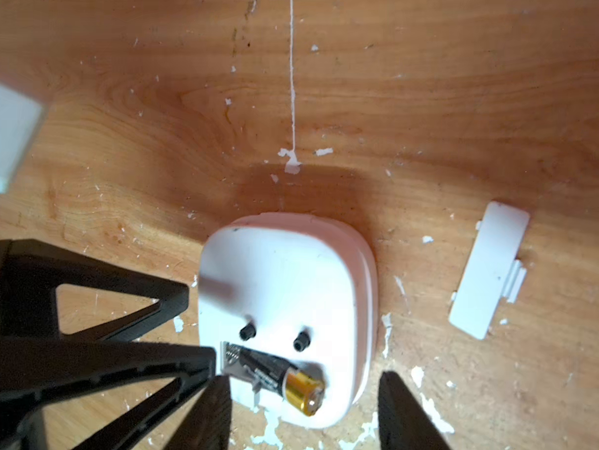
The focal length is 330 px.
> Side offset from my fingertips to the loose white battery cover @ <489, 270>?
Right 8.2 centimetres
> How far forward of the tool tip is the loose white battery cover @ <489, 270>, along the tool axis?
About 6.0 centimetres
